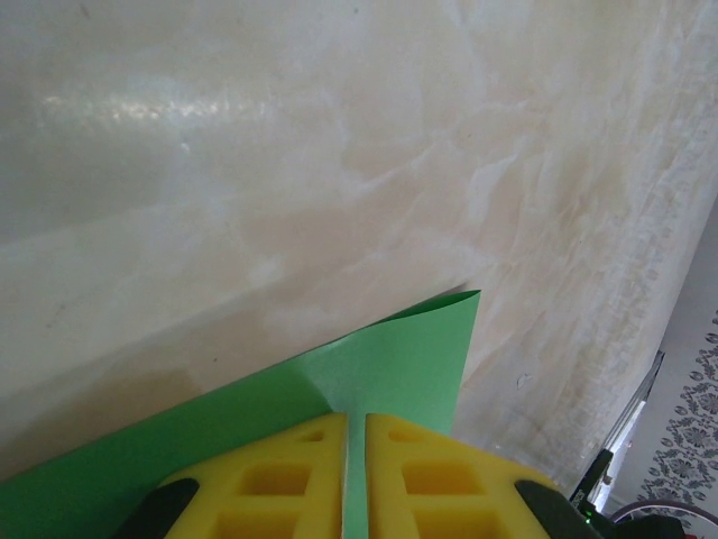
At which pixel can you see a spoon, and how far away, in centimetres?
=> I can't find the spoon in this picture.
